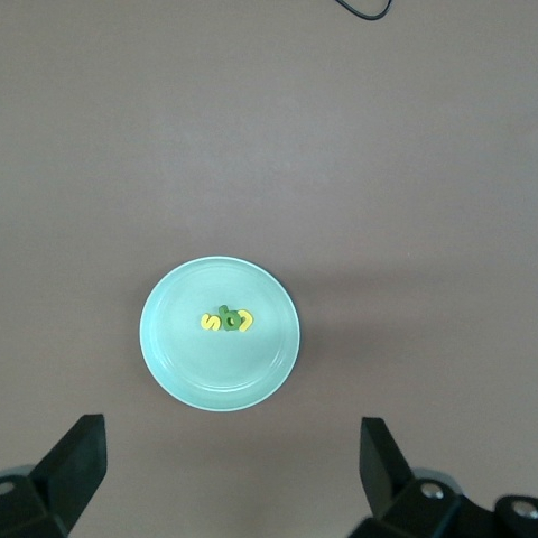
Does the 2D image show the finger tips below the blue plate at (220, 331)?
Yep
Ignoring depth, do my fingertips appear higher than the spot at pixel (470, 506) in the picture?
Yep
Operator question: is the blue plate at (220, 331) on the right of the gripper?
Nope
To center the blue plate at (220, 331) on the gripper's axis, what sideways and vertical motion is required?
4.4 cm left, 6.3 cm down
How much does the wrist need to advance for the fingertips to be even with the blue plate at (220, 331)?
About 38.8 cm
